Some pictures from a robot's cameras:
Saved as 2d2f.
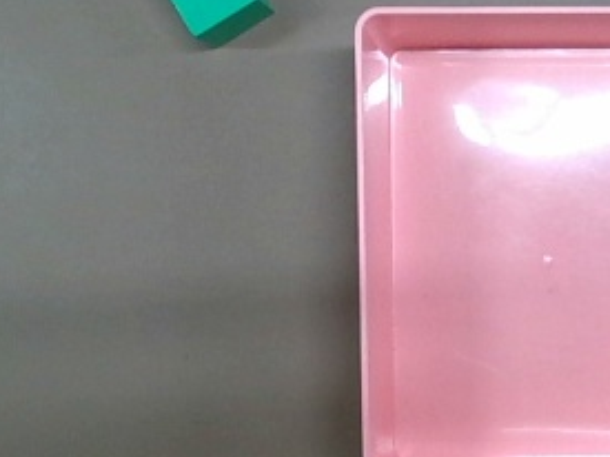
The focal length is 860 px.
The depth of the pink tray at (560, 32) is 53.2 centimetres.
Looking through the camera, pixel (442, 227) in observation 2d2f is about 60.6 centimetres away.
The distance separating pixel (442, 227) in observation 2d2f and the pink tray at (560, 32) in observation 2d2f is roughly 15.7 centimetres.
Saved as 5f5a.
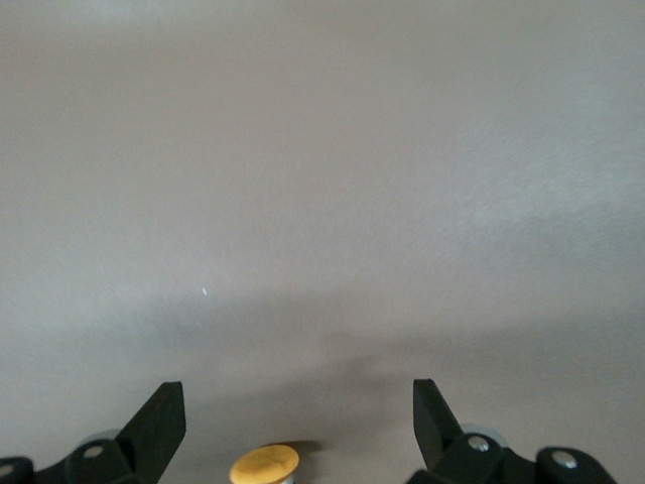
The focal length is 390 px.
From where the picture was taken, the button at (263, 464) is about 22.4 centimetres away.
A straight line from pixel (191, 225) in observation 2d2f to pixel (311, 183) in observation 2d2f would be 9.2 centimetres long.
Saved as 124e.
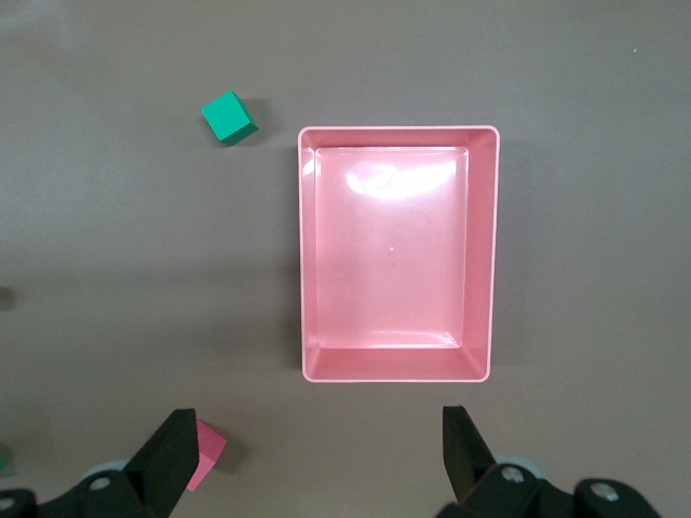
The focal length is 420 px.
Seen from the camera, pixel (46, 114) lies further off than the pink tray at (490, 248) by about 8.1 centimetres.
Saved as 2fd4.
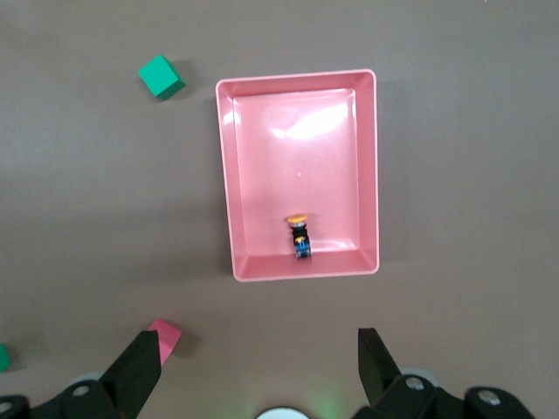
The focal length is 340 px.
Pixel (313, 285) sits 66.6 centimetres from the camera.
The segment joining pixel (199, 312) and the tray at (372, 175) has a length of 42.8 centimetres.
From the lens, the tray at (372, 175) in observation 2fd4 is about 54.8 centimetres away.
